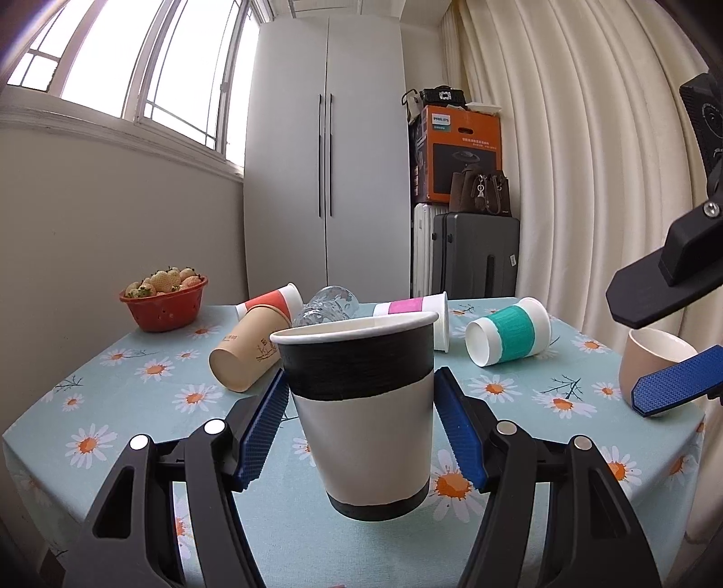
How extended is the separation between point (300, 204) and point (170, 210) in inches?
32.44

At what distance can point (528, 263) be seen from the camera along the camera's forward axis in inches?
42.98

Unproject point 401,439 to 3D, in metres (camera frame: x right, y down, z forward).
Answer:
(0.015, 0.052, 0.097)

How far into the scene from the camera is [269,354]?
0.274 metres

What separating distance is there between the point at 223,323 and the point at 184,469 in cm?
43.1

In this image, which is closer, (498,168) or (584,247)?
(584,247)

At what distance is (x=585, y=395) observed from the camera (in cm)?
21.3

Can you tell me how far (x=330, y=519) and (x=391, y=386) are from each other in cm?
10.7

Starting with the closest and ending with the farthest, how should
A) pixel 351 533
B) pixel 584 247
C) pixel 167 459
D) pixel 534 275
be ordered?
pixel 167 459, pixel 351 533, pixel 584 247, pixel 534 275

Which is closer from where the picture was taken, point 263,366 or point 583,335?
point 263,366

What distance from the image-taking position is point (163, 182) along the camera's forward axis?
754mm

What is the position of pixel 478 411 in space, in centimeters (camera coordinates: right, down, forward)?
(4.0, 3.7, 8.6)

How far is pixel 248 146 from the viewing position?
1.410m

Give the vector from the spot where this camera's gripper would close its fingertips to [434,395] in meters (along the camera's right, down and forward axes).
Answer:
(0.031, 0.005, -0.018)

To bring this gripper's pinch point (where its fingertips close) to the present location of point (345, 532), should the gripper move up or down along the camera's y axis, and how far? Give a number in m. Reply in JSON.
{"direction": "down", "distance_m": 0.094}

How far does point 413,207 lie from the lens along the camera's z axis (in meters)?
1.586

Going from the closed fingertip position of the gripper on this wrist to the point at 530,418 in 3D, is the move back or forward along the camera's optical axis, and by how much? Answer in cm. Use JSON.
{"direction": "forward", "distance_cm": 7.1}

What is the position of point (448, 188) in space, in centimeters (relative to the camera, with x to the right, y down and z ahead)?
(43.4, -58.1, 129.3)

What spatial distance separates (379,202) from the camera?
61.24 inches

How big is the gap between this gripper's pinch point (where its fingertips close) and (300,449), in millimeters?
105

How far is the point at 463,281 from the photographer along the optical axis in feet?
3.895

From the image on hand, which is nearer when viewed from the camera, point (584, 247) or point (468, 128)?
point (584, 247)

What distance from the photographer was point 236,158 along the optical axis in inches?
56.27

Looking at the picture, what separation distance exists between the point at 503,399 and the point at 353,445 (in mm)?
202

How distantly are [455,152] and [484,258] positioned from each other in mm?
583

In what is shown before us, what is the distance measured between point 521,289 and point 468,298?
0.262 metres

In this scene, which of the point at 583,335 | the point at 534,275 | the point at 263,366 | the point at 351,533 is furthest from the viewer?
the point at 534,275
